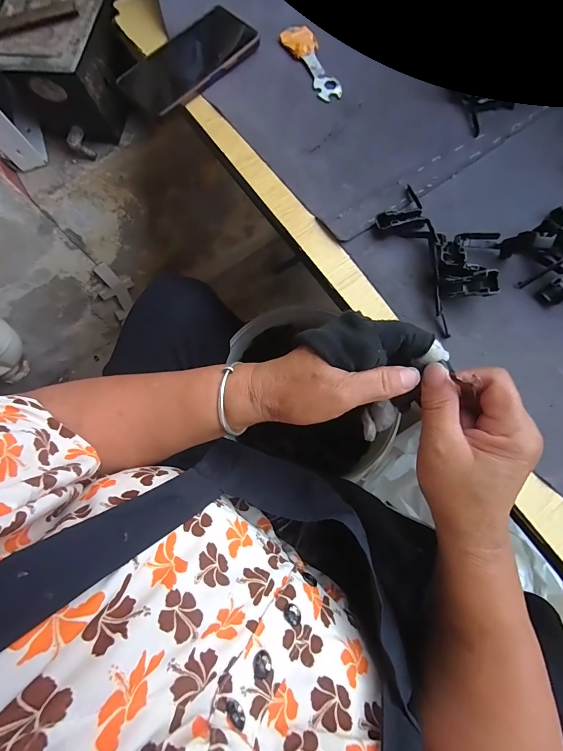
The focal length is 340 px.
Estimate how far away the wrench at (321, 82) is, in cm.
39.8
